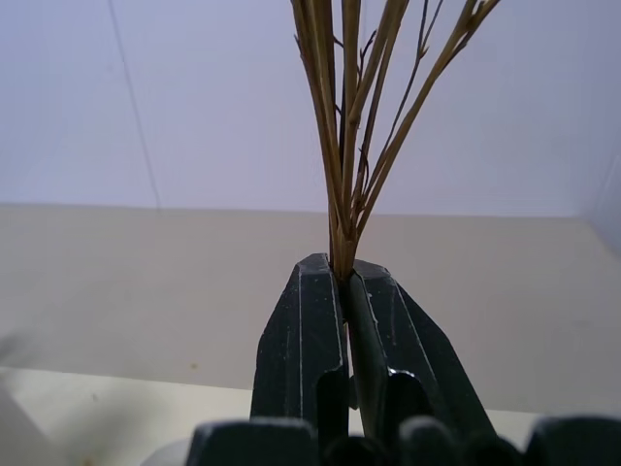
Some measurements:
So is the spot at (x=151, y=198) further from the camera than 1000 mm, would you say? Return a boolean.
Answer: false
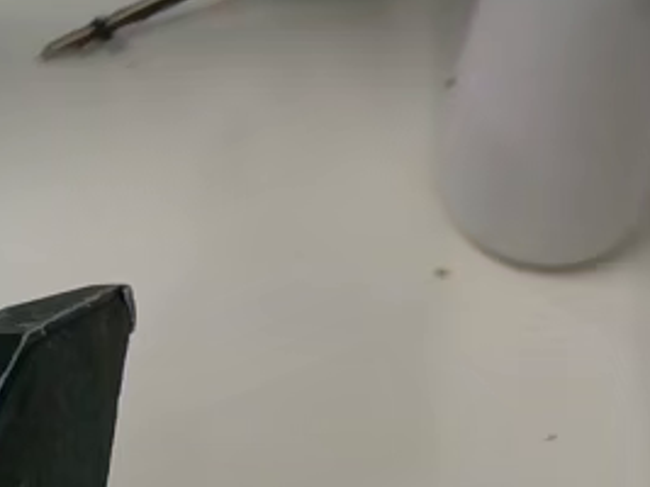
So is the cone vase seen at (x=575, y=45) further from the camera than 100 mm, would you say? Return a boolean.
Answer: true
